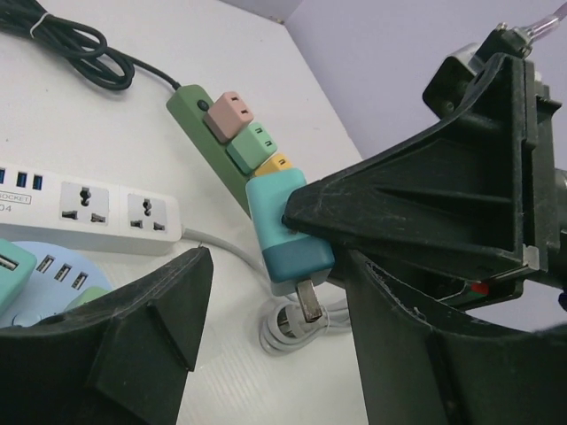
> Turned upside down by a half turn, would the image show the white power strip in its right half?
yes
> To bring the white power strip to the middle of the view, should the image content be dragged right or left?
right
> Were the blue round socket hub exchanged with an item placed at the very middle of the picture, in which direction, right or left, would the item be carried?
left
